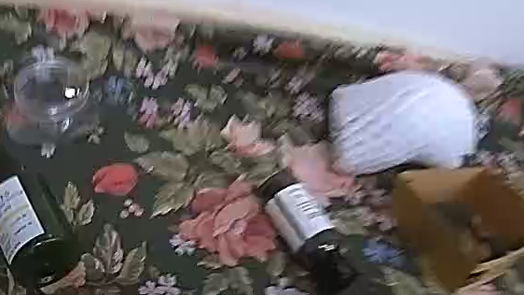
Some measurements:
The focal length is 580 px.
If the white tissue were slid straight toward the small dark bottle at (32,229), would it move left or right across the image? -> left
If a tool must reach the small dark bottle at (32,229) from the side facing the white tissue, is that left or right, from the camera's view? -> right
